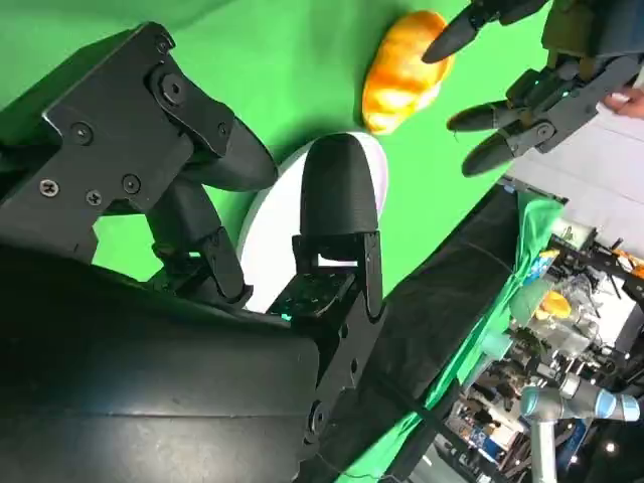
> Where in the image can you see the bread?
<403, 75>
